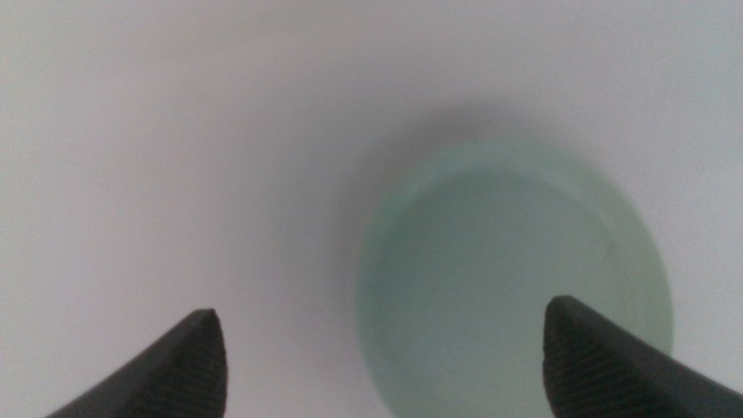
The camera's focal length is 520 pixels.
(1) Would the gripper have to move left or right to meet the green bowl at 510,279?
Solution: Right
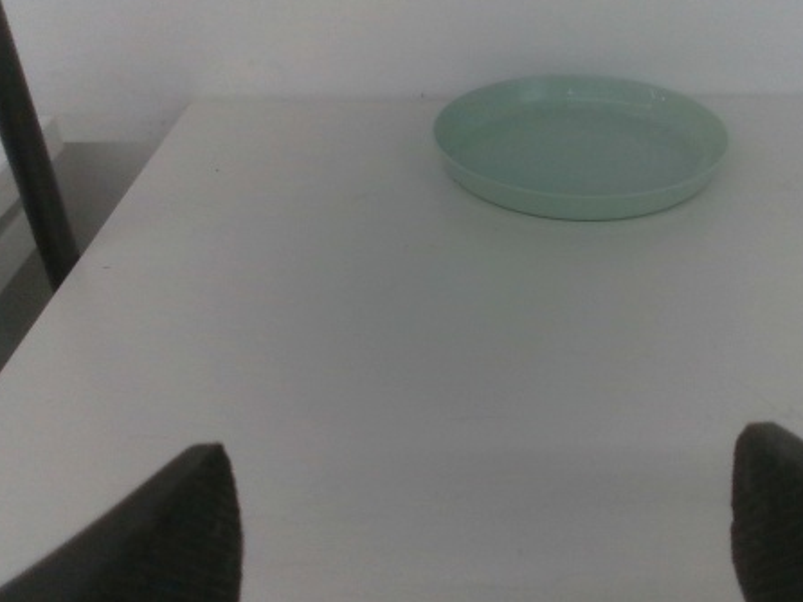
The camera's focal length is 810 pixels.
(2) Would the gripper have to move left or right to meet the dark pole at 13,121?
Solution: Left
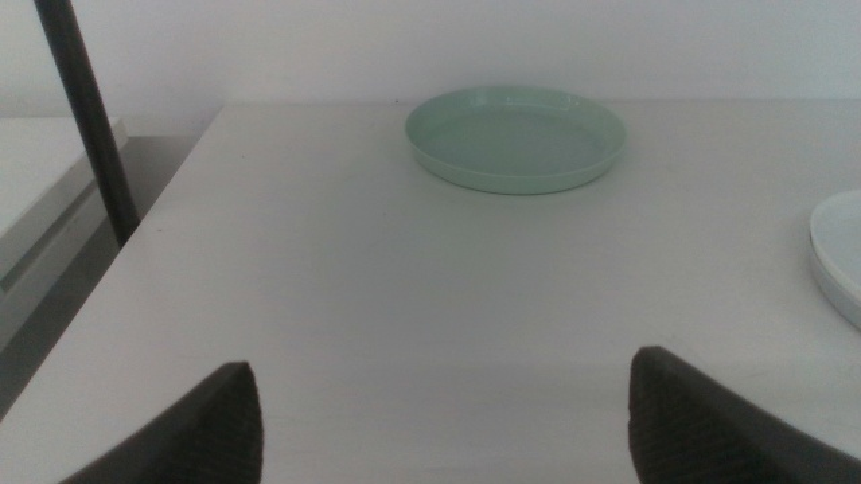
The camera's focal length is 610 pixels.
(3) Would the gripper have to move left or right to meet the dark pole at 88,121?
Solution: Left
